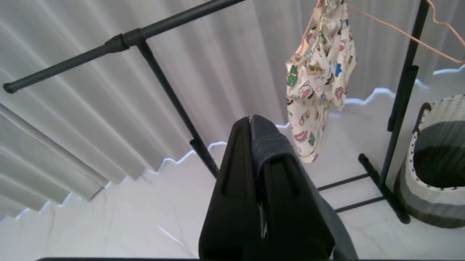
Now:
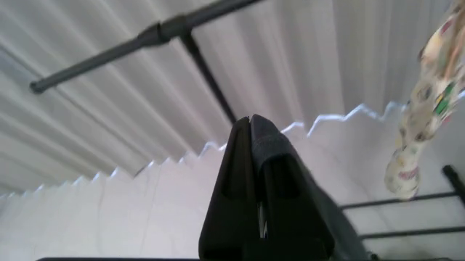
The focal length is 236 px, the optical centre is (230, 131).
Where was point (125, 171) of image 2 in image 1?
[79, 195]
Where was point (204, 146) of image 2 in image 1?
[162, 161]
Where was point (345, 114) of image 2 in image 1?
[284, 124]
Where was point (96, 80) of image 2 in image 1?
[53, 97]
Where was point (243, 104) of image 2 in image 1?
[195, 117]
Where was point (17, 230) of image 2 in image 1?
out of view
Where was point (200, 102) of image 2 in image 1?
[156, 117]
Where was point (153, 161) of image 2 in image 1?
[110, 181]
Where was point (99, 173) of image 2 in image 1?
[49, 202]
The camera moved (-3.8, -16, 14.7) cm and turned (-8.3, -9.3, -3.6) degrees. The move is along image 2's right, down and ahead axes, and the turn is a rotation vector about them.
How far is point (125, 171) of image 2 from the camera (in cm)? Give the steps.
Match in image 1: (79, 195)
Lens distortion: small
Without the rotation = (79, 195) rotated by (8.3, 9.3, 3.6) degrees = (129, 148)
Disparity in y = 148 - 171 = -23 px
Pixels from centre = 148 - 131 = 17 px
Depth = (focal length * move down - pixels from centre * move ahead) / disparity = (236 * (-16) - 17 * 14.7) / (-23) = (-3776 - 249.9) / (-23) = -4025.9 / (-23) = 175.0 cm
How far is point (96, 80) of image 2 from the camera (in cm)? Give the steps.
Match in image 1: (53, 97)
Lens distortion: small
Without the rotation = (53, 97) rotated by (8.3, 9.3, 3.6) degrees = (105, 57)
Disparity in y = 57 - 80 = -23 px
Pixels from centre = 57 - 131 = -74 px
Depth = (focal length * move down - pixels from centre * move ahead) / disparity = (236 * (-16) - (-74) * 14.7) / (-23) = (-3776 - (-1087.8)) / (-23) = -2688.2 / (-23) = 116.9 cm
